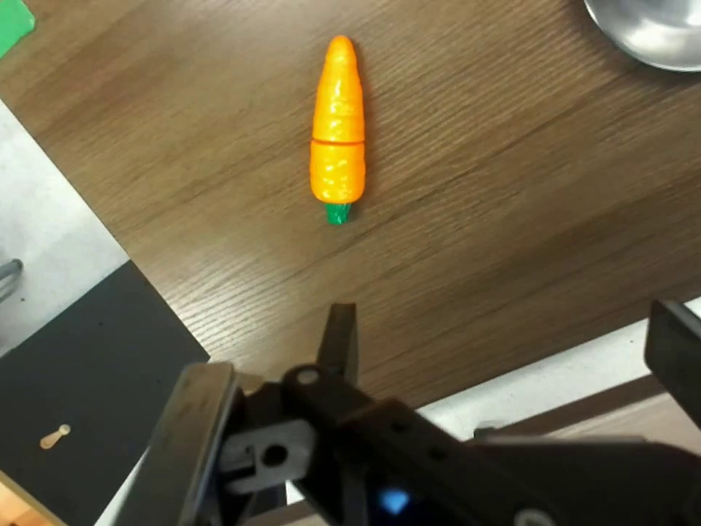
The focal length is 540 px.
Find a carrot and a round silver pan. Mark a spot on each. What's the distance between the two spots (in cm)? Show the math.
Carrot: at (338, 137), depth ≈ 31.9 cm
Round silver pan: at (686, 35), depth ≈ 29.5 cm
Difference in the image plane ≈ 20.1 cm
Depth difference = 31.9 - 29.5 = 2.4 cm
Distance = sqrt(difference in the image plane^2 + depth difference^2) = sqrt(20.1^2 + 2.4^2) = 20.2 cm
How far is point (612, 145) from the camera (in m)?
0.33
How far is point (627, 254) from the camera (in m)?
0.35
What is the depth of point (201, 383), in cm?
10.9
